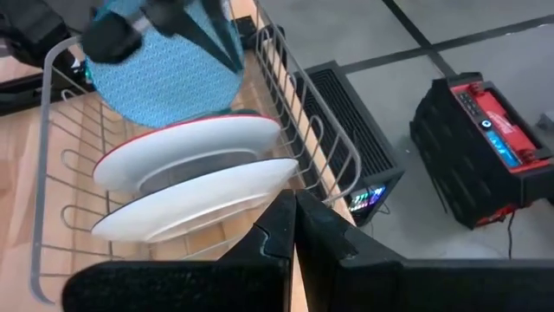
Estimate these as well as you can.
Ranking the surface at (442,117) and the surface at (124,144) by depth, the farther comes out as the surface at (442,117).
For the surface at (394,159) versus the surface at (280,146), the deeper object is the surface at (394,159).
In terms of distance to the camera, between the surface at (467,207) and the surface at (369,65) the larger belongs to the surface at (369,65).
In camera coordinates, the surface at (181,120) has a depth of 0.477 metres.
The direct distance between the surface at (280,146) and the surface at (124,144) works out to 0.252 metres.
The real-world distance between the surface at (369,65) and the surface at (467,207) is approximately 0.938 metres.
